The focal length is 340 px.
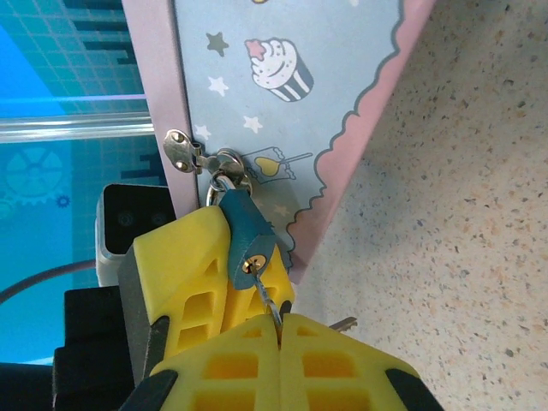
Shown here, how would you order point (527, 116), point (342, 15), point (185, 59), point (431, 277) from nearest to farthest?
1. point (342, 15)
2. point (185, 59)
3. point (527, 116)
4. point (431, 277)

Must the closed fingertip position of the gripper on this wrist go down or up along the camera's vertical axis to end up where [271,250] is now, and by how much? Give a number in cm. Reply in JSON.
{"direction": "up", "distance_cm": 2.2}

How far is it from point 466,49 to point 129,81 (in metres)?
0.701

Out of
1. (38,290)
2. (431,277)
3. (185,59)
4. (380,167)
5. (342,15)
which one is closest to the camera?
(342,15)

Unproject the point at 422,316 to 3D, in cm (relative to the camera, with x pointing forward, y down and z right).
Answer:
(19.6, 6.3, 8.7)

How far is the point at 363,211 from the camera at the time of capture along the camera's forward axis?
0.843 feet

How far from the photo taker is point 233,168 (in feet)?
0.397

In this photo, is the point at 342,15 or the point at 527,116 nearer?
the point at 342,15

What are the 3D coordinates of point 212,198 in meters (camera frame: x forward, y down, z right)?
(0.131, -0.004, -0.024)

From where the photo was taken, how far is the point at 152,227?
184 mm

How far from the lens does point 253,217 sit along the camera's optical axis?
0.105 meters

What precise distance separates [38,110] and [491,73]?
87.1 centimetres

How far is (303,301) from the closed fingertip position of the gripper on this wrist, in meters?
0.373

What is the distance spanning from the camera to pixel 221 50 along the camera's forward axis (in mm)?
87

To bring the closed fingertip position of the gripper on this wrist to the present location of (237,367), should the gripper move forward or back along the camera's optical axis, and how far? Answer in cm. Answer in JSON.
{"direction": "back", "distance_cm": 2.0}

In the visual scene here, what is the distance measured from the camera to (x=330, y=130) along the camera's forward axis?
0.303 ft

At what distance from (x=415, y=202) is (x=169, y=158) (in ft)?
0.453

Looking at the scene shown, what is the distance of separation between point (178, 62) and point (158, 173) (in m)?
0.753

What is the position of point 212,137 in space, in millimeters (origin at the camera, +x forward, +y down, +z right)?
(115, -25, -21)

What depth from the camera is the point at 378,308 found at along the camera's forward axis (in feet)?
0.819

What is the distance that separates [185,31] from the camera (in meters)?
0.085

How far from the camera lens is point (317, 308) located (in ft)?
1.297

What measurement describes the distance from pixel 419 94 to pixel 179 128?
132mm

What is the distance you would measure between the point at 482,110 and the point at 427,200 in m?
0.055

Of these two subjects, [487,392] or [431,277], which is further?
[431,277]

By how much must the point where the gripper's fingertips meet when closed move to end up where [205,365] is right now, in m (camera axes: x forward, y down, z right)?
(-0.026, -0.003, -0.015)
